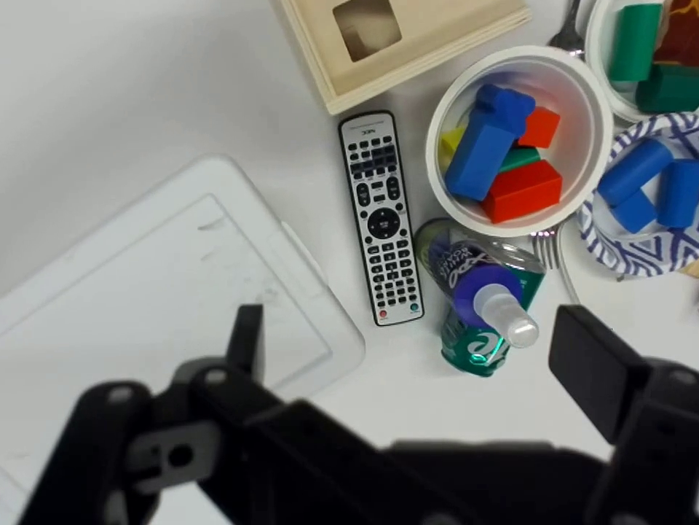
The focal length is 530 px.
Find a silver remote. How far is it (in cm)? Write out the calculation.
Position in the image: (368, 130)
Edges: (364, 113), (402, 322)
Size in pixels = √((402 - 364)² + (322 - 113)²) = 212 px
Actual size ≈ 20.6 cm
Depth = focal length · actual size / size in pixels = 530 · 20.6 / 212 = 51.5 cm
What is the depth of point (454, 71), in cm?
47.7
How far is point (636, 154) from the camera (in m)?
0.501
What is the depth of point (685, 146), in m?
0.508
